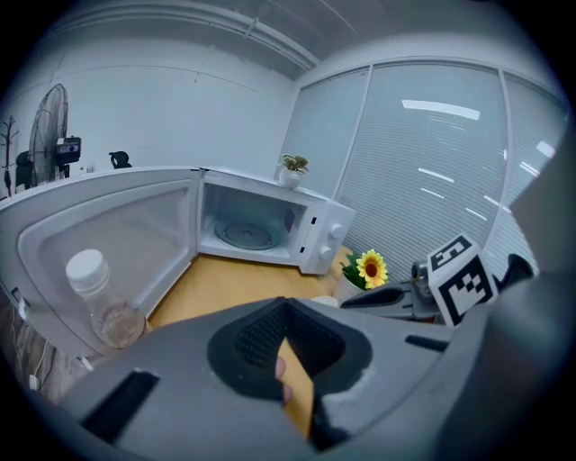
depth reading for the spot at pixel x=381, y=264: 12 in.
d(the spot at pixel x=246, y=272, the spot at pixel x=224, y=192): 14 in.
greater camera distance (the spot at pixel x=384, y=168, the spot at pixel x=224, y=192): The spot at pixel x=384, y=168.
sensor-to-spot at pixel x=242, y=119 distance: 58 in.
the spot at pixel x=328, y=240 depth estimate: 15 in.
Euclidean distance the spot at pixel x=381, y=264 to the spot at pixel x=242, y=119: 85 in.
closer to viewer the spot at pixel x=246, y=272 vs the spot at pixel x=311, y=182: The spot at pixel x=246, y=272.
